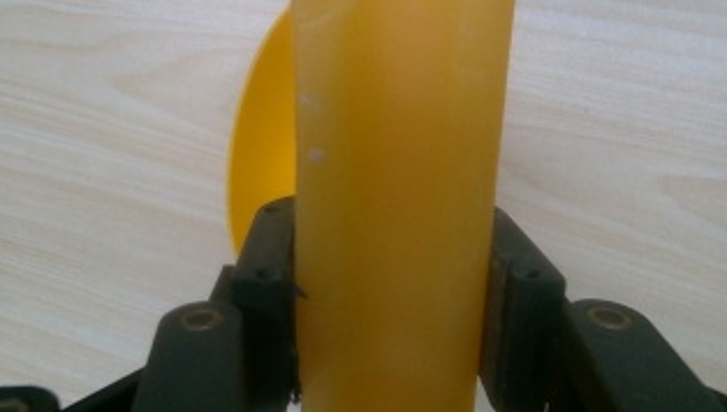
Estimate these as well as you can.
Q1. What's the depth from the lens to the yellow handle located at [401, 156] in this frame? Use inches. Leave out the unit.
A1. 2.8

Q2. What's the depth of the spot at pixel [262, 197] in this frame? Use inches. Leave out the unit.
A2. 7.1

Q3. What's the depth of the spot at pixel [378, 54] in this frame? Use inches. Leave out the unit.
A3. 2.6

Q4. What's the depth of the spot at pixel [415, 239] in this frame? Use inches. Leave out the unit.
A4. 2.9

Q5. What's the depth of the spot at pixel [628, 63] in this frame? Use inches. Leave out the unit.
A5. 7.9

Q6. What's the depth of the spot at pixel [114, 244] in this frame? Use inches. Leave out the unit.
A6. 9.5

